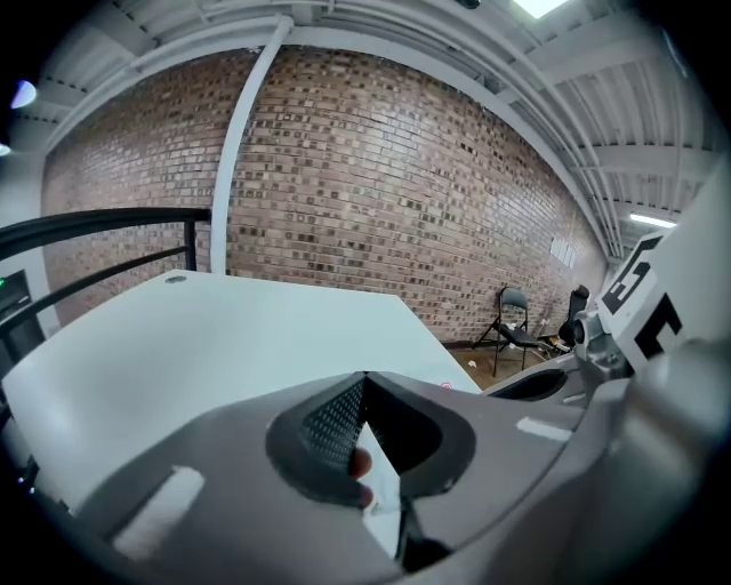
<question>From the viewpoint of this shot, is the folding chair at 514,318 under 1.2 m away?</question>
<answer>No</answer>
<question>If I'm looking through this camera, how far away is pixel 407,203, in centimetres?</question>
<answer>Pixel 407,203 sits about 112.3 cm away.</answer>
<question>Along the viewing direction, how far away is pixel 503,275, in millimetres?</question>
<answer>The depth is 1528 mm.</answer>
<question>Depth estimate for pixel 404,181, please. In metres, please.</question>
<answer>Approximately 1.063 m.</answer>
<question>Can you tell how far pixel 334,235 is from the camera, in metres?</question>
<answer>Maybe 1.112 m.</answer>
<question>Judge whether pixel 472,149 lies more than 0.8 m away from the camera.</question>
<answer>Yes</answer>
